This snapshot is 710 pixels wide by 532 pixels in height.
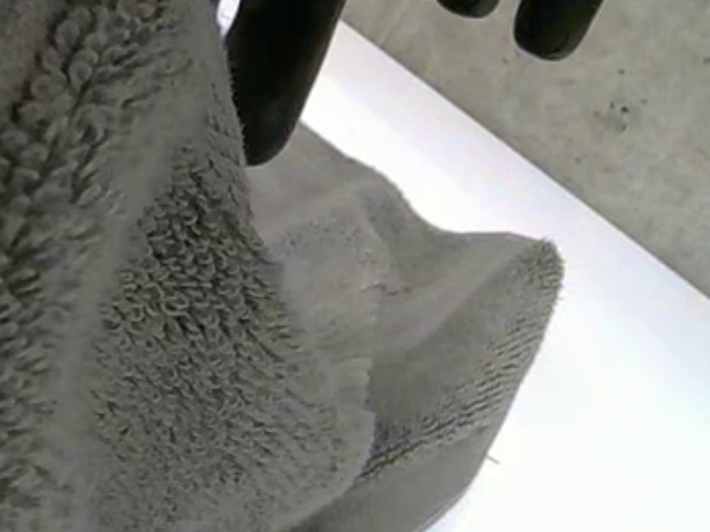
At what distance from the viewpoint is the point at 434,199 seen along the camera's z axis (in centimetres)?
51.0

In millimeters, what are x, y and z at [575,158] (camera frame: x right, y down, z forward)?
(180, -90, 696)

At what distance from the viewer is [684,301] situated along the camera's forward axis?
623mm

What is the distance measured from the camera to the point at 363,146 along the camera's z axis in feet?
1.683

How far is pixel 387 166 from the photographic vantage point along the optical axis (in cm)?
51.2

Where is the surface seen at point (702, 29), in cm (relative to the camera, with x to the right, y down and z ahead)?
(25.7, -17.7, 63.5)

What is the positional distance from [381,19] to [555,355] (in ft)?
1.411

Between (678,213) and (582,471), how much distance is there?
37.5 centimetres

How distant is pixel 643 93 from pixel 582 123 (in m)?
0.051

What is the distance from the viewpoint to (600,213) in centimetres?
69.4

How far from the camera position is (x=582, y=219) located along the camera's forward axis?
2.137 ft

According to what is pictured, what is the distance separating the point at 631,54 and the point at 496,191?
0.572 ft

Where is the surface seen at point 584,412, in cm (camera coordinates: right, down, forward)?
(10.4, 6.7, 39.6)

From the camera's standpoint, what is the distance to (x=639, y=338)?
511 mm

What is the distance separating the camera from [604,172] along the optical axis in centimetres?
68.9

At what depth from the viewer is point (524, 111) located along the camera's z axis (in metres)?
0.708
